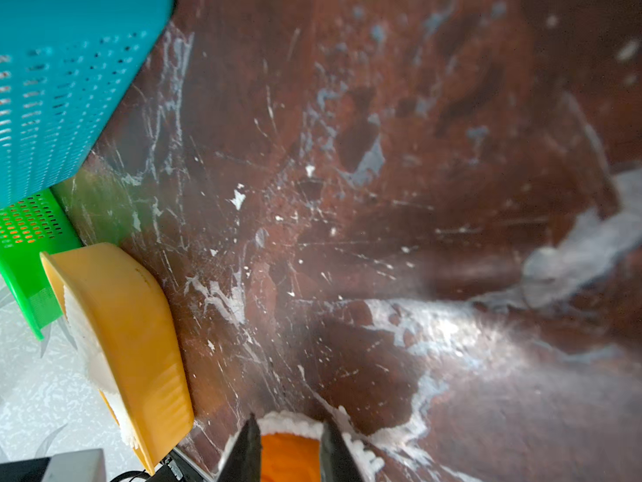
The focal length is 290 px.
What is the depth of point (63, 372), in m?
0.695
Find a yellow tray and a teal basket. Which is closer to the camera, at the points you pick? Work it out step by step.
Yellow tray: at (117, 291), depth ≈ 24.8 cm
Teal basket: at (4, 78), depth ≈ 11.1 cm
Compare the depths: 11.1 < 24.8
Closer: teal basket
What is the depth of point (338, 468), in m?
0.072
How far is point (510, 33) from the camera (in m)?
0.068
